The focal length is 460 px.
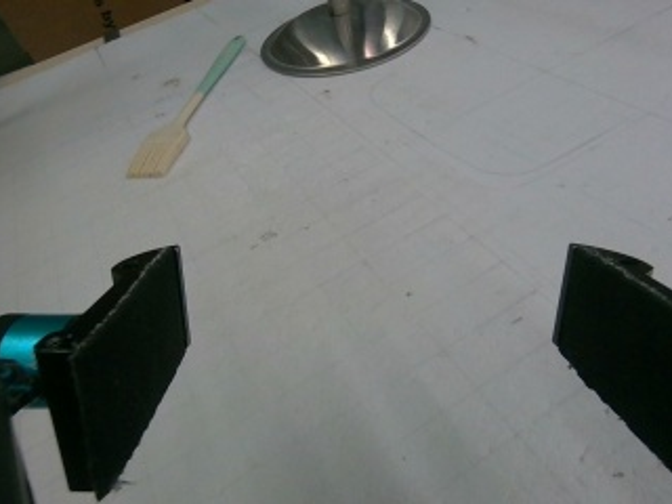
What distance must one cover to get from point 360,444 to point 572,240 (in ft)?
0.417

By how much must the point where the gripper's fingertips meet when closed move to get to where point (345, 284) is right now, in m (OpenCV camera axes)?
(-0.001, 0.009, 0.097)

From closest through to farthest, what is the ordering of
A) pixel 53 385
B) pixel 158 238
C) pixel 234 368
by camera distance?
pixel 53 385
pixel 234 368
pixel 158 238

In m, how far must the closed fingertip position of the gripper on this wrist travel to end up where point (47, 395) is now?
0.070

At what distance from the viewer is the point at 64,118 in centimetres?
39.1

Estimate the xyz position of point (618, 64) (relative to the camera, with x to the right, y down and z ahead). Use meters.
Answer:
(0.177, -0.118, 0.290)

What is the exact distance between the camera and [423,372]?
174mm

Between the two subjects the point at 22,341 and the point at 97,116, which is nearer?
the point at 22,341

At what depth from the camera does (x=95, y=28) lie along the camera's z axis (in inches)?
65.29

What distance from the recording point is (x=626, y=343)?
7.4cm

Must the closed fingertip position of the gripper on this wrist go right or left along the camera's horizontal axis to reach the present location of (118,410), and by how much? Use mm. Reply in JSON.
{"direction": "left", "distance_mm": 40}

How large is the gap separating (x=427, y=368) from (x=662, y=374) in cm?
11.2

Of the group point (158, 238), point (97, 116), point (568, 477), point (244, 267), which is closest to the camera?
point (568, 477)

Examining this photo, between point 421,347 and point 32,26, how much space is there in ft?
6.418

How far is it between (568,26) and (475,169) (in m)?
0.174

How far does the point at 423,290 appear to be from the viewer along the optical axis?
20.0 centimetres

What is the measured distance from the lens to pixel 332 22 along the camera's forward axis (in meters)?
0.386

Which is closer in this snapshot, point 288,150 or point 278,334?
point 278,334

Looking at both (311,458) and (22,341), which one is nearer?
(22,341)

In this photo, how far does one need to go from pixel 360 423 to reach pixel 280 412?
1.22 inches

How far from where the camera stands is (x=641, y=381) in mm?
72

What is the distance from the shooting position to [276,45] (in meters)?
0.394

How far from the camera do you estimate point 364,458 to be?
15.6 cm

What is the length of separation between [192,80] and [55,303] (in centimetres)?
23.6

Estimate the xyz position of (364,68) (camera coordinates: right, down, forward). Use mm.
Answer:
(21, -139, 345)

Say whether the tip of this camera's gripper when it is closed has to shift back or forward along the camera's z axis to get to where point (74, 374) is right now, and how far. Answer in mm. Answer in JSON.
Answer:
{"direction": "back", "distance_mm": 53}

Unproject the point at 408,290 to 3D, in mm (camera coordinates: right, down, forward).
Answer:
(32, 17, 201)
